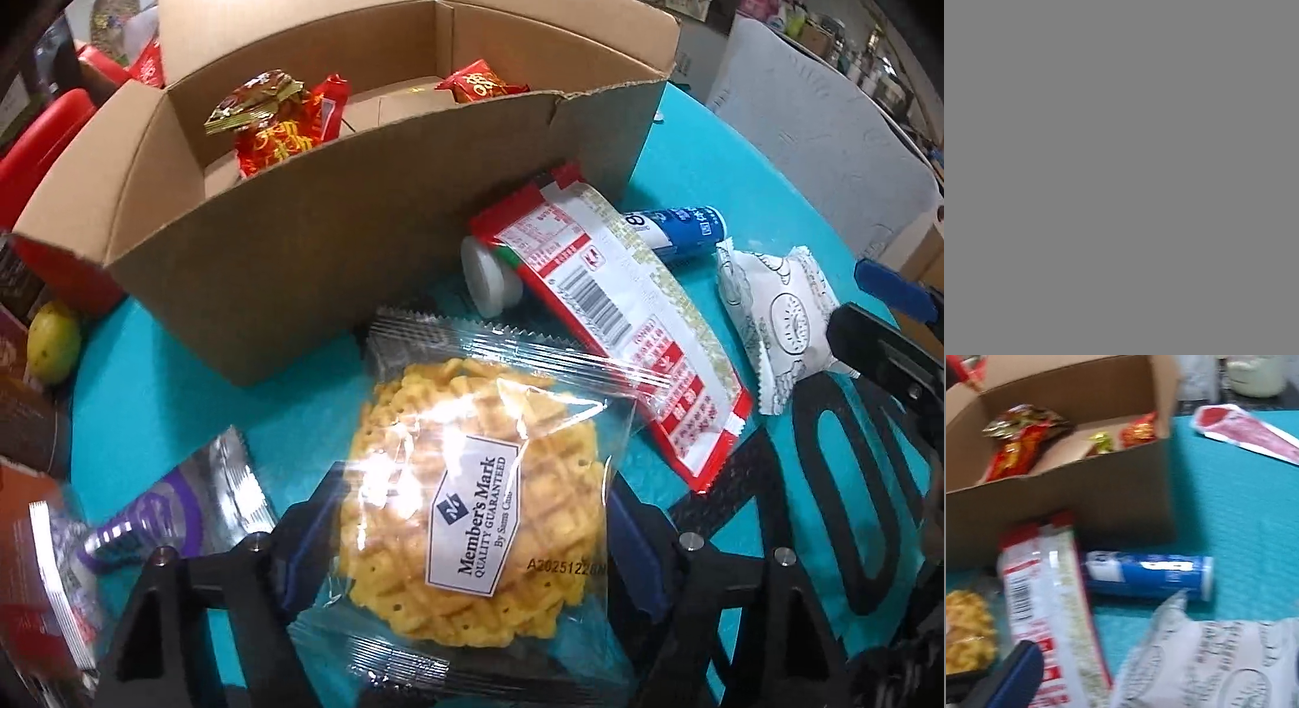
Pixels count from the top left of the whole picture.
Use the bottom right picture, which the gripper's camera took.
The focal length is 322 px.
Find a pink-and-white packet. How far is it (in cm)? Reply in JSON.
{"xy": [1256, 435], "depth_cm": 31.9}
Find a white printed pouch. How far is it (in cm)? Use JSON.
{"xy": [1225, 684], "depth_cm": 12.5}
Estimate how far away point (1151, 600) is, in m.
0.208
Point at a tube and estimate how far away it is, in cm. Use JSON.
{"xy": [1152, 575], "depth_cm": 19.2}
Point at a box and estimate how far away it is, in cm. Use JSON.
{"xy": [1052, 502], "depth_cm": 19.8}
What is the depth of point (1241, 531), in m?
0.243
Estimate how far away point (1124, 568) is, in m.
0.195
